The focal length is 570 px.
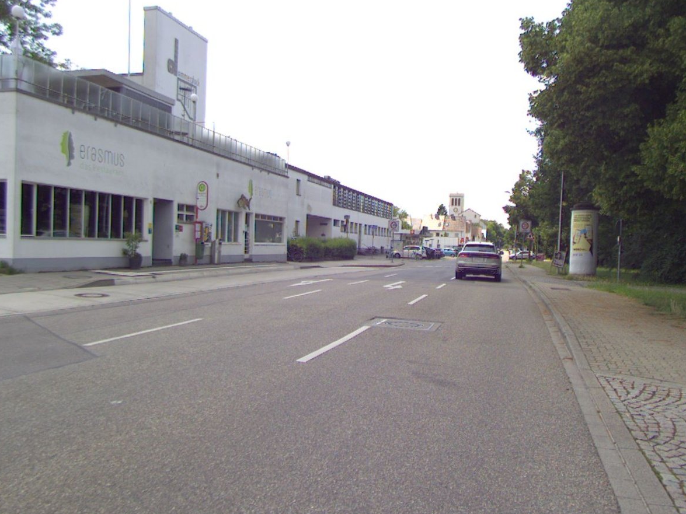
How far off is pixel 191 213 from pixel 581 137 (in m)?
16.6

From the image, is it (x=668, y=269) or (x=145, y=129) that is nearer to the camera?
(x=145, y=129)

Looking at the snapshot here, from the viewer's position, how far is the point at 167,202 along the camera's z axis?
932 inches

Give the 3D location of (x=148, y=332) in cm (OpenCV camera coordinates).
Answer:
(-272, 101, 805)

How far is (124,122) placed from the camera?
20.8 meters

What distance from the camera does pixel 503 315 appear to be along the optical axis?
35.8ft

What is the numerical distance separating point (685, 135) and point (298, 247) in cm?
2878

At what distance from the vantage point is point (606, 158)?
50.4 ft

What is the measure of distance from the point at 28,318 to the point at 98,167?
1089cm

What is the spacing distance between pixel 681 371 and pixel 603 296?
8342mm

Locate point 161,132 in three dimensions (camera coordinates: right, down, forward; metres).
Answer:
(-7.22, -4.75, 22.93)

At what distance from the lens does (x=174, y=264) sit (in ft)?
71.8

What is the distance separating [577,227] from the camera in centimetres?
3260

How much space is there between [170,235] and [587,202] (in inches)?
896

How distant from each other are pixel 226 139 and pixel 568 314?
71.2ft

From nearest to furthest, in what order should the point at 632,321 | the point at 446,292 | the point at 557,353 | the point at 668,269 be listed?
1. the point at 557,353
2. the point at 632,321
3. the point at 446,292
4. the point at 668,269

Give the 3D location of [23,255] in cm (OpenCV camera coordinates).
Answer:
(-920, -4, 1670)

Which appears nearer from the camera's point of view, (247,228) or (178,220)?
(178,220)

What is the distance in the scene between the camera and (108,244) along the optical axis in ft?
66.2

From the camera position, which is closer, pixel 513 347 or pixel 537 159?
pixel 513 347

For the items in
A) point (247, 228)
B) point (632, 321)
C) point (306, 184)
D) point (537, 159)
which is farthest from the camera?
point (306, 184)

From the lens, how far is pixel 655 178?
12.3m

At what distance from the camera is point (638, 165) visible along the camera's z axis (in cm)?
1244
